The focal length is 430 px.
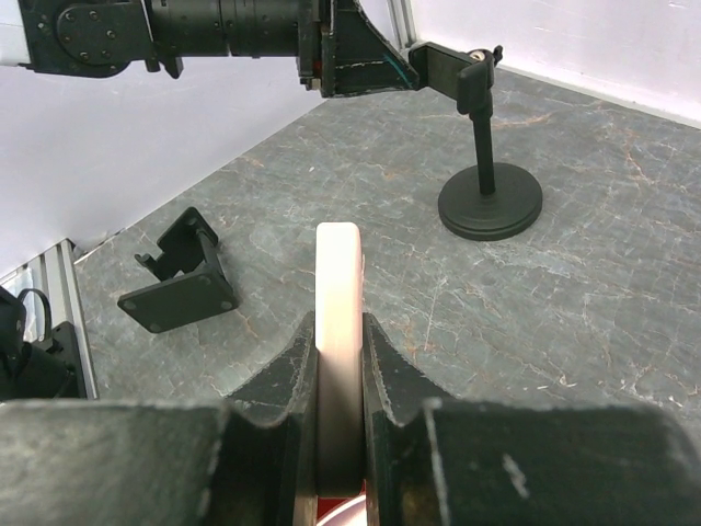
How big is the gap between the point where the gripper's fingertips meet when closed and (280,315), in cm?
33.5

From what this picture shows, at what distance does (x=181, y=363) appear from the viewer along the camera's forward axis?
47.2 cm

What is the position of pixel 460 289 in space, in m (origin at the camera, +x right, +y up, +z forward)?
(0.111, -0.026, 0.427)

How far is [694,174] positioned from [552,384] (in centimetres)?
27.8

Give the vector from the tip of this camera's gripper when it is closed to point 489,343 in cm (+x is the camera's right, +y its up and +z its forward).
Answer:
(12.8, -5.1, 23.4)

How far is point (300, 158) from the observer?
0.658 metres

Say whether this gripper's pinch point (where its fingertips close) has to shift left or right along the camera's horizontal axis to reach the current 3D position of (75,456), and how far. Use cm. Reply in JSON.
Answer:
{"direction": "left", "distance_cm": 1.9}

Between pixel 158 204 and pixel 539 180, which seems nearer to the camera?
pixel 539 180

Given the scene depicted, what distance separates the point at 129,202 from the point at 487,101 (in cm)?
61.9

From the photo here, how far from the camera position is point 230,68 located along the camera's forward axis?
0.705 m

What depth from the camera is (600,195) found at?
44.8 cm

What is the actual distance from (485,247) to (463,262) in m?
0.030

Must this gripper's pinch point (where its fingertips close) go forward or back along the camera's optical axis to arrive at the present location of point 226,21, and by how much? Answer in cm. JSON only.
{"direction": "forward", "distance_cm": 15.2}

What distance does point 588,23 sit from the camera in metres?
0.530

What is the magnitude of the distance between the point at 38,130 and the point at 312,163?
0.397 meters

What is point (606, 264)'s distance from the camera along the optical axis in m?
0.397

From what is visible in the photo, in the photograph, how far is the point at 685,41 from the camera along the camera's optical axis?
1.502 feet

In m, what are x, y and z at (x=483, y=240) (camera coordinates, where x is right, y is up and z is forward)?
(0.143, 0.025, 0.454)

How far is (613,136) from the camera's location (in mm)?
496

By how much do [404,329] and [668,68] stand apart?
0.430 metres

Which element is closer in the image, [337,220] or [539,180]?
[539,180]

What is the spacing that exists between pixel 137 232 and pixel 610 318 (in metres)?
0.637

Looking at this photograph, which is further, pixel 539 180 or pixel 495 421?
pixel 539 180

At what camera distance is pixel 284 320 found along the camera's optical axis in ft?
1.534

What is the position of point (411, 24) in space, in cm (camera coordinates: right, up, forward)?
(12.0, 45.7, 81.2)

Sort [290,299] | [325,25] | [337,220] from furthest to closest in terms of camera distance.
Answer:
[337,220] > [290,299] > [325,25]

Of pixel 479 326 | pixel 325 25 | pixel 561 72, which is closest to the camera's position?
pixel 325 25
